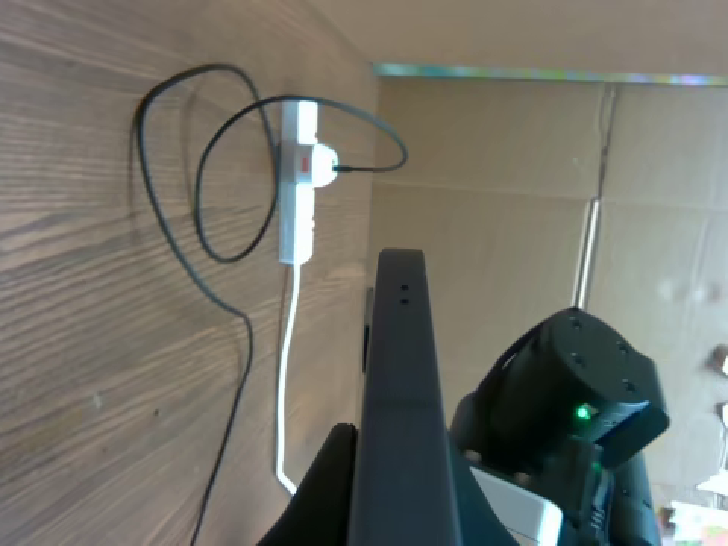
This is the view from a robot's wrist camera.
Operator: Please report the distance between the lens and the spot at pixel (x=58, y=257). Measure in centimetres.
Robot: ~31.5 centimetres
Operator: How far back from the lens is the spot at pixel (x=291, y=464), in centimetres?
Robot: ~75.4 centimetres
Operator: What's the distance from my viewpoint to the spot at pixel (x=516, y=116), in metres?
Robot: ~0.942 metres
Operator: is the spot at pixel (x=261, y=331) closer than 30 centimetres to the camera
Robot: no
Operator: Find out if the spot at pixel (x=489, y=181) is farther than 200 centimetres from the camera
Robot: no
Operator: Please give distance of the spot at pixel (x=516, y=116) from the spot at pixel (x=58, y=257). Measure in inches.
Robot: ~33.3 inches
